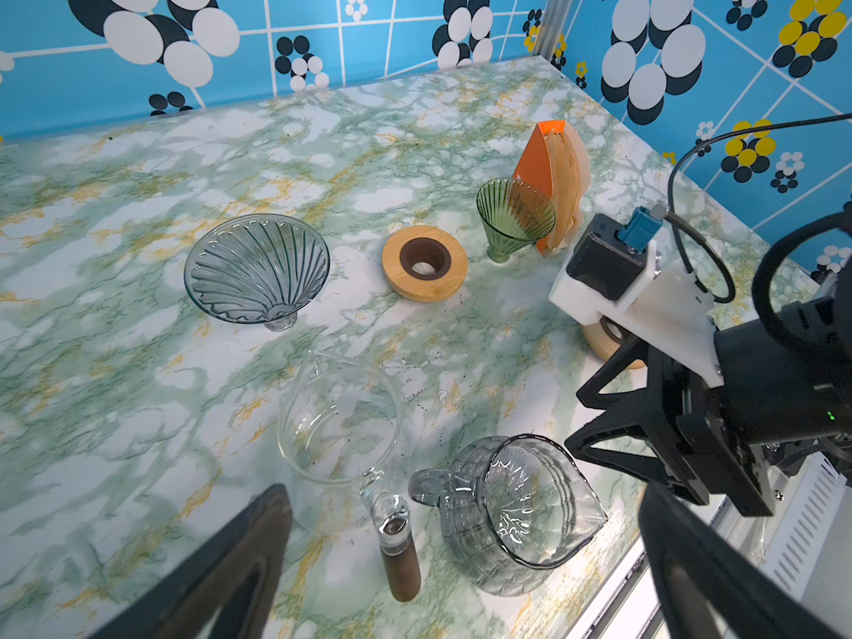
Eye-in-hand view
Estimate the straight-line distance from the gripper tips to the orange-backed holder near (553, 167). ~416 mm.
